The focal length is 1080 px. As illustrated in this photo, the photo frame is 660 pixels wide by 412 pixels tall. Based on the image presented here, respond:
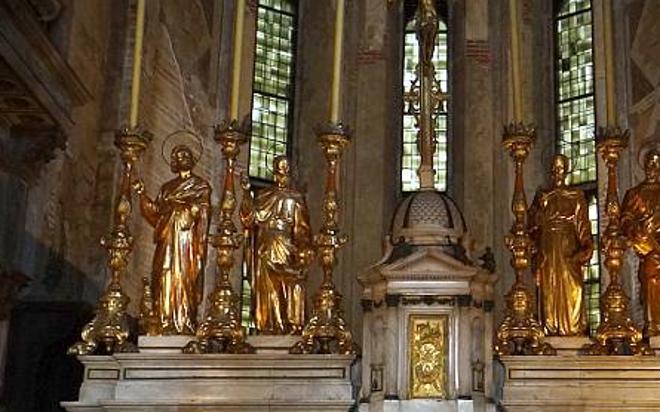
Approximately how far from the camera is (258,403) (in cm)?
637

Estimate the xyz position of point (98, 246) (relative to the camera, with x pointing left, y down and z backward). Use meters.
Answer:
(2.50, 0.45, -11.97)

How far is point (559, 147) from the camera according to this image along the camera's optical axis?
51.2 ft

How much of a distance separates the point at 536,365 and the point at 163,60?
860 centimetres

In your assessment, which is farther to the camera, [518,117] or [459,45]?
[459,45]

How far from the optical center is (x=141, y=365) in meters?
6.49

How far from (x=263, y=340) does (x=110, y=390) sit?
97cm

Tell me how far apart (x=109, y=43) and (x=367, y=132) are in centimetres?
449

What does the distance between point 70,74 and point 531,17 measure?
8407 mm

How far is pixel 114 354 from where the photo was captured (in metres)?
6.53

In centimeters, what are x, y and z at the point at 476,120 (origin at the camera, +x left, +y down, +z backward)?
(-216, -125, -1578)

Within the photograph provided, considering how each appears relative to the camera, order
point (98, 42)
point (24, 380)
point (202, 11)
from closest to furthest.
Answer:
1. point (24, 380)
2. point (98, 42)
3. point (202, 11)

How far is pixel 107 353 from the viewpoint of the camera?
6961 millimetres

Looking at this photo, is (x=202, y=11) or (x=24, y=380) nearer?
(x=24, y=380)

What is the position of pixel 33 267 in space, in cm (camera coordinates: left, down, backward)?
(281, 59, -1055)

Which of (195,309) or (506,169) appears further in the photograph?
(506,169)

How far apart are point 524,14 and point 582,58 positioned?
113cm

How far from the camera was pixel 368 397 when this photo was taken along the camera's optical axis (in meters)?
6.25

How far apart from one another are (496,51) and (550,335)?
9.84 meters

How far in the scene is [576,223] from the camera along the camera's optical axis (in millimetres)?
7069

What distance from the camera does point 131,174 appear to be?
6.87 meters

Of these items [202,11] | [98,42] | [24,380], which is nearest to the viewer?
[24,380]

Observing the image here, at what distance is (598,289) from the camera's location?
46.5 ft
